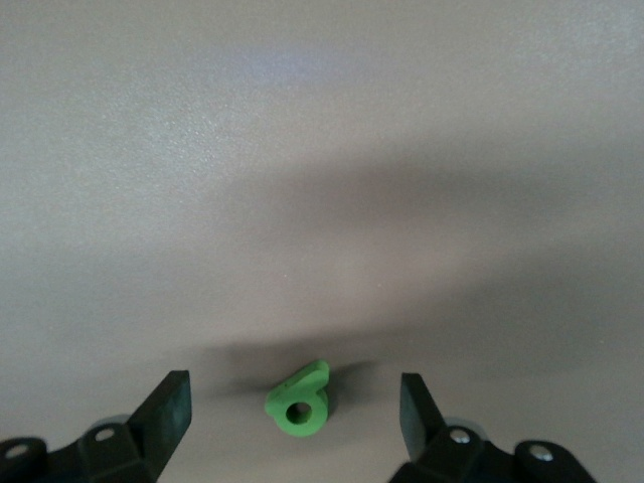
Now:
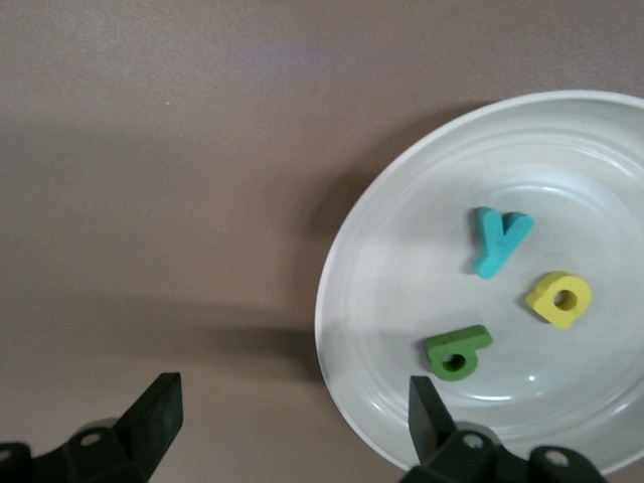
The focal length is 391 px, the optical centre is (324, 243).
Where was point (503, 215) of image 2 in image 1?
out of view
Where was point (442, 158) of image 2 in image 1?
out of view
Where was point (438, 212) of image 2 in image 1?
out of view
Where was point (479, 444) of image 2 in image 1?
on the gripper
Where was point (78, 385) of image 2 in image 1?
[610, 466]
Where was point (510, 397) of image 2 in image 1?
out of view
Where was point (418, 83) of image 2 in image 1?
out of view
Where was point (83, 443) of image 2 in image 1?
on the gripper
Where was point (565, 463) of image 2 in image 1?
on the gripper
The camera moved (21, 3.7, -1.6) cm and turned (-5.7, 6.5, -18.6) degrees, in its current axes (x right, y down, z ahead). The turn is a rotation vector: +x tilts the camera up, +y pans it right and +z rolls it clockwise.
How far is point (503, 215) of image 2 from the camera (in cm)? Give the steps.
In image 1: out of view, so can't triangulate
Estimated depth ≈ 18.0 cm
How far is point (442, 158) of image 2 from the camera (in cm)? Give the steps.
In image 1: out of view, so can't triangulate
Estimated depth ≈ 16.6 cm
